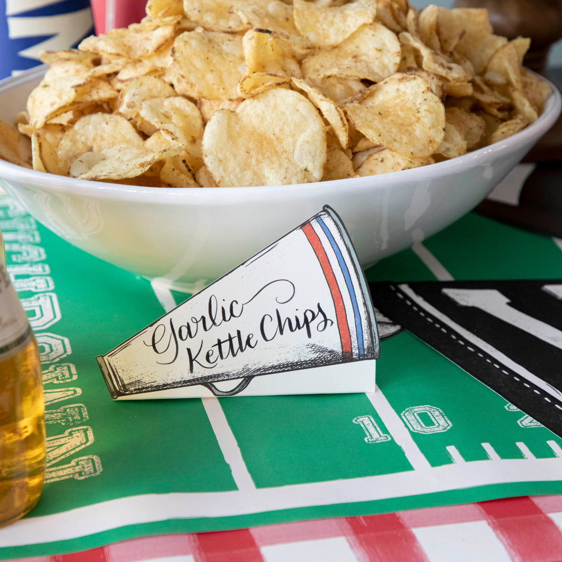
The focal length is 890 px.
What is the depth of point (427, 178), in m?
0.388
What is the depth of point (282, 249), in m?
0.364
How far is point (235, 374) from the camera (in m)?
0.373
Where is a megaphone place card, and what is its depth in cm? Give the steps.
Position in the image: (261, 327)
Edges: (106, 383), (367, 288)
Size in the image = √((367 - 106)² + (383 - 288)²) = 278 px
Real size ≈ 11.5 cm
Distance = focal length × real size / size in the image = 890 × 11.5 / 278 = 36.8 cm
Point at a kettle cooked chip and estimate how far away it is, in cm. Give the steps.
Position in the image: (266, 141)
Edges: (203, 152), (324, 132)
Size in the image = √((324 - 203)² + (152 - 132)²) = 123 px
Real size ≈ 5.3 cm
Distance = focal length × real size / size in the image = 890 × 5.3 / 123 = 38.3 cm
